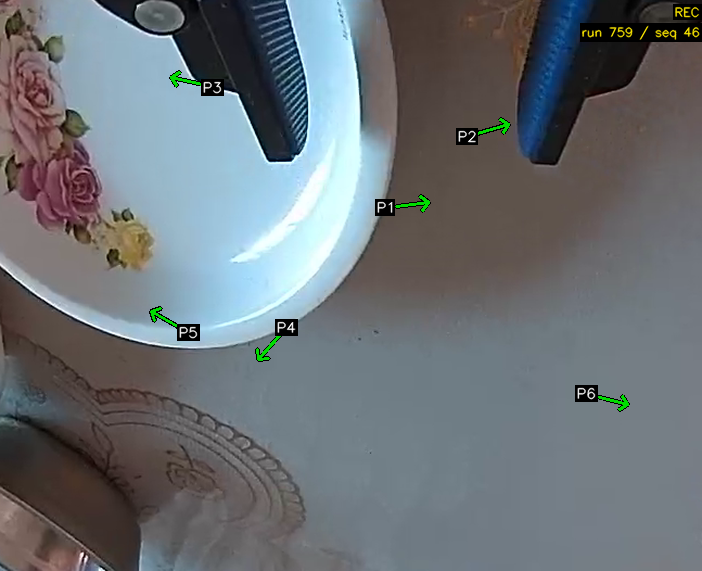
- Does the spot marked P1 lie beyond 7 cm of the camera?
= Yes.
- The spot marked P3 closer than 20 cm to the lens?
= Yes.
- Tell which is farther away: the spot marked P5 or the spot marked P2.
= spot marked P5
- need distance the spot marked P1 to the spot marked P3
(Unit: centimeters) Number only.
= 7.3
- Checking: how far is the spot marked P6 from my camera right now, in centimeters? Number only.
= 18.6
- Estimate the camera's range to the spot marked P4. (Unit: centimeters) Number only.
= 22.6
